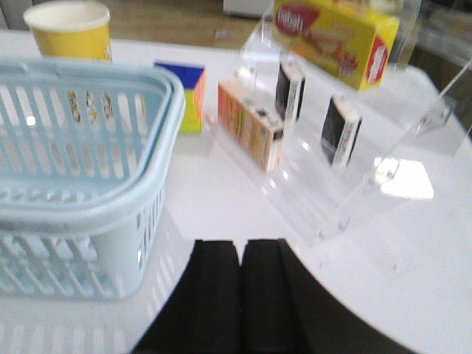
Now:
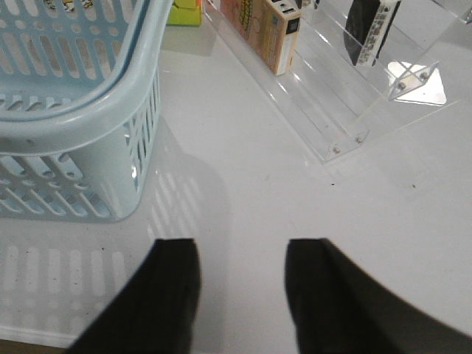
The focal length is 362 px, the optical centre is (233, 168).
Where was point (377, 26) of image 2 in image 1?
[345, 137]
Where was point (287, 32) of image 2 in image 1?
[273, 140]
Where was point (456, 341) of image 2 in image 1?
on the gripper
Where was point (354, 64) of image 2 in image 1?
[331, 165]
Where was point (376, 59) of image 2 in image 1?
[348, 161]
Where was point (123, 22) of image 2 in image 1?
[138, 132]
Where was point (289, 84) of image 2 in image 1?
[278, 180]
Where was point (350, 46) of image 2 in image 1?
[326, 151]
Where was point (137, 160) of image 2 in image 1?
[143, 244]
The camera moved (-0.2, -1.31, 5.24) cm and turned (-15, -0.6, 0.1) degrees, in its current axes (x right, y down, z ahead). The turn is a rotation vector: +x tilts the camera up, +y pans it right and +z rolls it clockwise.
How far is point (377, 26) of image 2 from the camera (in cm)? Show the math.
Same point in image 1: (345, 137)
Lens distortion: small
Without the rotation = (345, 137) rotated by (15, 0.6, -0.1) degrees = (356, 36)
Disparity in x = 356 - 377 = -21 px
Pixels from centre = 356 - 233 = 123 px
Depth = (focal length * move right - pixels from centre * move ahead) / disparity = (362 * (-0.2) - 123 * 5.24) / (-21) = (-72.4 - 644.52) / (-21) = -716.92 / (-21) = 34.1 cm
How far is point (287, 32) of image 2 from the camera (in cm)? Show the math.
Same point in image 1: (273, 140)
Lens distortion: small
Without the rotation = (273, 140) rotated by (15, 0.6, -0.1) degrees = (279, 40)
Disparity in x = 279 - 287 = -8 px, too small to triangulate
Estimated depth ≈ 42.2 cm
